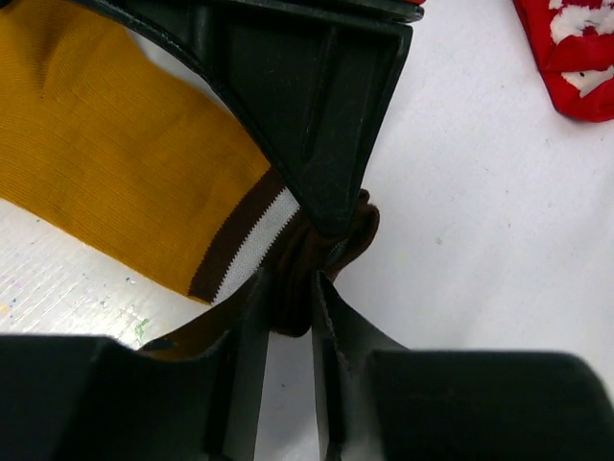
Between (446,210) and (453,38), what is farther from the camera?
(453,38)

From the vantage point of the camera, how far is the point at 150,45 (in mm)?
175

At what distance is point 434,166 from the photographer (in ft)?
0.651

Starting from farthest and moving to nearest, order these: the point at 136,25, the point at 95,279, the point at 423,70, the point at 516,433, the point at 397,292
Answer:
the point at 423,70, the point at 397,292, the point at 95,279, the point at 136,25, the point at 516,433

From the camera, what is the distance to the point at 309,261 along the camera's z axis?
0.153 m

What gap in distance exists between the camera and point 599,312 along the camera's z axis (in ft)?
0.666

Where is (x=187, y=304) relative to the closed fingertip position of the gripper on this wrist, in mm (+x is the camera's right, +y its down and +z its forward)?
(-43, 12, 7)

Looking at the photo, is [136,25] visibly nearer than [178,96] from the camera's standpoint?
Yes

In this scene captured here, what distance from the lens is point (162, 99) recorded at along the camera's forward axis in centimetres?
16.7

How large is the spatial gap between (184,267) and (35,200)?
0.214 ft

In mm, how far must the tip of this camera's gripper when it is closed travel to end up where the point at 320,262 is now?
14

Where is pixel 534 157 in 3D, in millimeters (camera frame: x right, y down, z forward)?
(133, -43, 215)

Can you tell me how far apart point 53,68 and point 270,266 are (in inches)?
4.95

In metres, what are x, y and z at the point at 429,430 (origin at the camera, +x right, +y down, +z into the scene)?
(0.010, 0.016, 0.030)

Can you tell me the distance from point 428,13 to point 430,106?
61mm

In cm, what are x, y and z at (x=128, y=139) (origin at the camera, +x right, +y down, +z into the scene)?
(-7.7, -4.0, 16.2)

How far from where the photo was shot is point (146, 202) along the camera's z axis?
15.9 centimetres

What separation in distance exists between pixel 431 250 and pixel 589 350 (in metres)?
0.103

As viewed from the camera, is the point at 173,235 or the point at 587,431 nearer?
the point at 587,431

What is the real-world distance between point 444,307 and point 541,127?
12.9 cm

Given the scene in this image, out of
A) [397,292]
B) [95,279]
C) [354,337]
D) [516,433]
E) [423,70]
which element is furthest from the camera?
[423,70]

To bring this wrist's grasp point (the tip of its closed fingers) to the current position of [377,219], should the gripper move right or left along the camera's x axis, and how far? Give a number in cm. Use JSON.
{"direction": "right", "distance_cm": 3.7}

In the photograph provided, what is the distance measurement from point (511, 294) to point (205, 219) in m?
0.158

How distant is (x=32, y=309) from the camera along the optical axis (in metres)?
0.143

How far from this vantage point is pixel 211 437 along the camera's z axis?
0.230 feet

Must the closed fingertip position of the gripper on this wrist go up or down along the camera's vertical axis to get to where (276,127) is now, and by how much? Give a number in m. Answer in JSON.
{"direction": "up", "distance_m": 0.054}

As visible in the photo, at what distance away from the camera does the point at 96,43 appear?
0.165m
